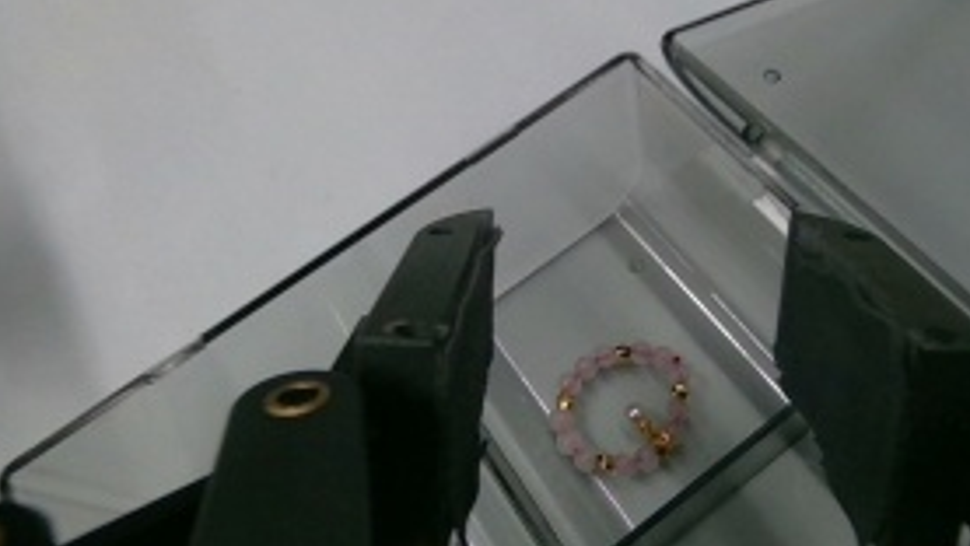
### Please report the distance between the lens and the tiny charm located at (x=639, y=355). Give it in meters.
Maybe 0.154 m.

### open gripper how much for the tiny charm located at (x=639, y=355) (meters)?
0.026 m wide.

